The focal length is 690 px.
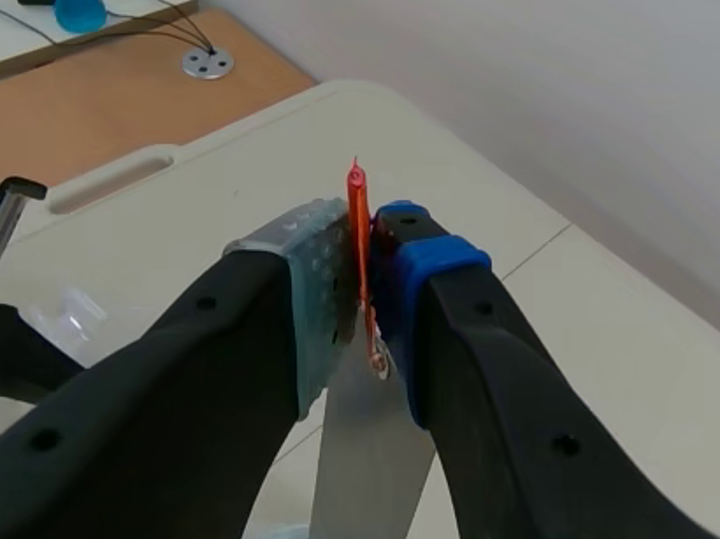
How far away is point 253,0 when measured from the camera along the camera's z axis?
101.8 centimetres

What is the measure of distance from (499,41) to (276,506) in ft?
1.708

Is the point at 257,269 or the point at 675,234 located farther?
the point at 675,234

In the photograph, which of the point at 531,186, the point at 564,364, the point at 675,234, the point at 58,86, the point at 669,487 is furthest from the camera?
the point at 58,86

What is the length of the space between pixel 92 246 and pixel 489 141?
1.529ft

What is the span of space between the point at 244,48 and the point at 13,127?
33.6 centimetres

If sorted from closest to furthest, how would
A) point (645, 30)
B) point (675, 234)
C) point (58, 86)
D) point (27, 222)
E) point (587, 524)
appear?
point (587, 524), point (27, 222), point (645, 30), point (675, 234), point (58, 86)

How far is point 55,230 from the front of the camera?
1.743ft

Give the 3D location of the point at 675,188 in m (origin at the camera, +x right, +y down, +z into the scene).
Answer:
(0.309, -0.078, 0.642)

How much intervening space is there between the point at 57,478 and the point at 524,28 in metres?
0.699

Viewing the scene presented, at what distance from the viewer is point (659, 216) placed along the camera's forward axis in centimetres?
67.5

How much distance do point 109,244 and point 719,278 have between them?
560 millimetres

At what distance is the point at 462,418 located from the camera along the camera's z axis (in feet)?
0.278

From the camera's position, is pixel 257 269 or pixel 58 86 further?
pixel 58 86

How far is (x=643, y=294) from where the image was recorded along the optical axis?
538mm

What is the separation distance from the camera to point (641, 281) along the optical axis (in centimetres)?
54.6

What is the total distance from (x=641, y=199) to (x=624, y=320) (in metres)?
0.211

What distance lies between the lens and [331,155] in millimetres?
607

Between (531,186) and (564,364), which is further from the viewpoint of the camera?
(531,186)

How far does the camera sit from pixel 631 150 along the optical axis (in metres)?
0.658

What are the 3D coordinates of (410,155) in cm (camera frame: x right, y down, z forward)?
(4.6, -10.3, 61.6)

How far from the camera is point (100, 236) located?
1.749 ft

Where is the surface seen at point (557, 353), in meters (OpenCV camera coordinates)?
(0.145, 0.062, 0.500)
